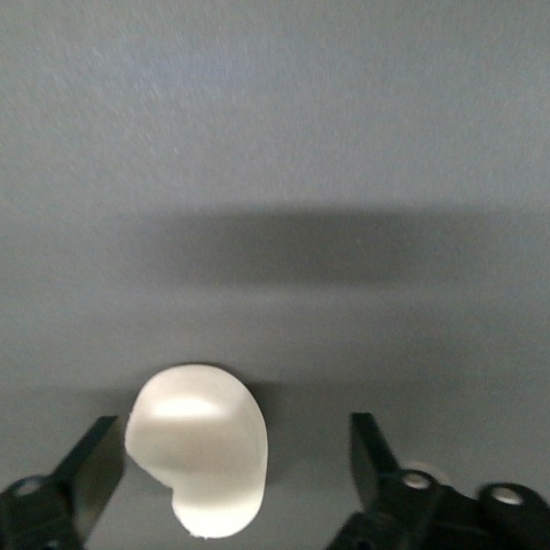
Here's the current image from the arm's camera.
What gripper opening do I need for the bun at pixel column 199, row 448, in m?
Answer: 0.044 m.
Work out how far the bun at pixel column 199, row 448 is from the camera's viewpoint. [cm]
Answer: 15.4 cm.
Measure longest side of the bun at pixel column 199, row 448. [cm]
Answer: 6.4 cm.
